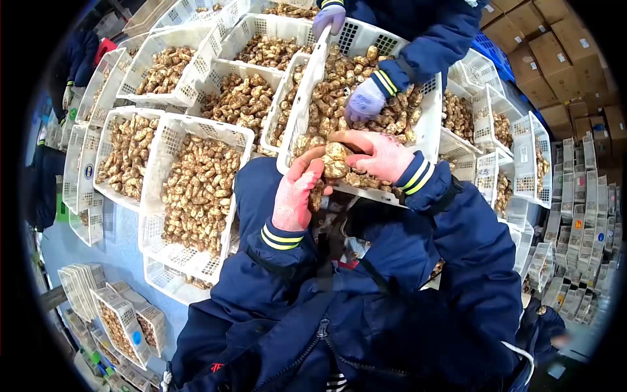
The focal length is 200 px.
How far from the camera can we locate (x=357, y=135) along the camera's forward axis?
284 millimetres

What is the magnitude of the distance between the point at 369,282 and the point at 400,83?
432mm

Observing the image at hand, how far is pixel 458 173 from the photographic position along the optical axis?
94.5 centimetres

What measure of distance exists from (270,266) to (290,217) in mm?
82

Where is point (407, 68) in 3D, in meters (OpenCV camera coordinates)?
(0.177, -0.287, 0.358)

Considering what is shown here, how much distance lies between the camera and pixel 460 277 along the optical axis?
26.1cm

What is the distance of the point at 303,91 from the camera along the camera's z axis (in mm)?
386

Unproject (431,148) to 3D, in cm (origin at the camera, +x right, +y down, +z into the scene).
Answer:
(25.7, -11.9, 44.5)

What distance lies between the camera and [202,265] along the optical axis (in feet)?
1.76

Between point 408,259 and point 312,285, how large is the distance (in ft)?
0.81

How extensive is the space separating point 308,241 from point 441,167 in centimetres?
33.7

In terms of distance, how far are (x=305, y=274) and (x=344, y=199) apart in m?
0.53

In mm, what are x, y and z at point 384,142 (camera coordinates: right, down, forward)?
(79, -75, 269)

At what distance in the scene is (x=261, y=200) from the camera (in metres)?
0.38

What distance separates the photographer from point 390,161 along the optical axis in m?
0.27

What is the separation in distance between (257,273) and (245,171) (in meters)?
0.22

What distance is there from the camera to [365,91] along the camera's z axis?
428 mm

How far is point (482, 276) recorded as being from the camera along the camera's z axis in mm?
227
